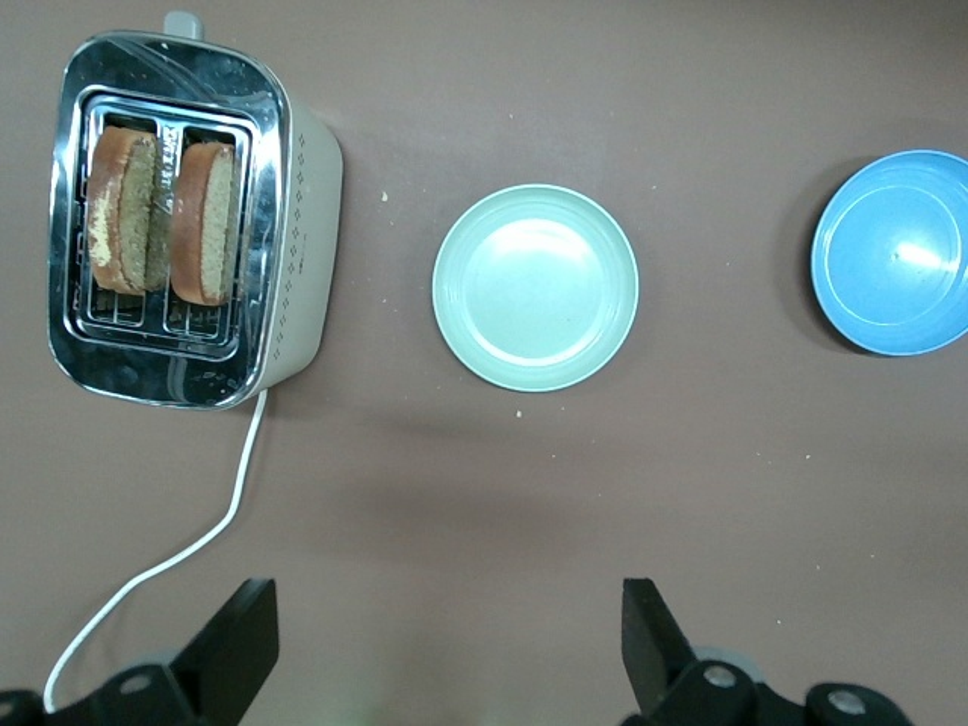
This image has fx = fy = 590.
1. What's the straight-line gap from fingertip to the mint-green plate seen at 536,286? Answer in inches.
17.6 inches.
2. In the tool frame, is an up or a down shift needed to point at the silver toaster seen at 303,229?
Up.
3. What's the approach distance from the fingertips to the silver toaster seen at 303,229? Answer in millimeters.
301 millimeters.
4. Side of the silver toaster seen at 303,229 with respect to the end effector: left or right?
Left.
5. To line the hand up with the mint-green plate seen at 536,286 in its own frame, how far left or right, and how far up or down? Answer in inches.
2.2 inches right, 4.2 inches up.
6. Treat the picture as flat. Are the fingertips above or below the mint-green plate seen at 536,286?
Below.
